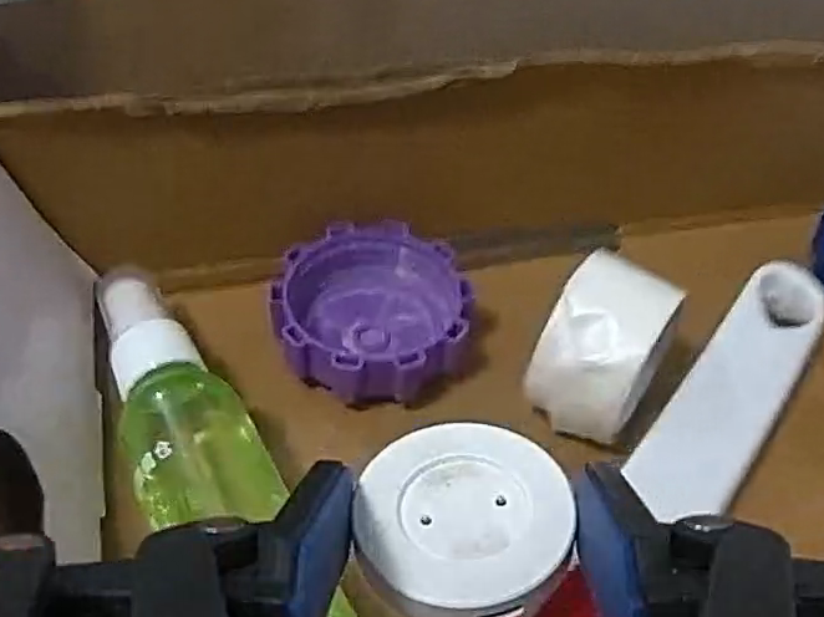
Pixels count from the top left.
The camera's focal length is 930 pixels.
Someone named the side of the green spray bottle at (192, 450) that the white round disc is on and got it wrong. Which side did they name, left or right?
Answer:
left
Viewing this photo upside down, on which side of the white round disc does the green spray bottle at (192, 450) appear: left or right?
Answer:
right
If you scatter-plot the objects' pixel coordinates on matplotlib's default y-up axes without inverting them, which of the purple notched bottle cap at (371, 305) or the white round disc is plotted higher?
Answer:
the white round disc
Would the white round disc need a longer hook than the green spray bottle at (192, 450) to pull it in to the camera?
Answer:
no
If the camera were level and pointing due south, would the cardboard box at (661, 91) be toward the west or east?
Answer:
west
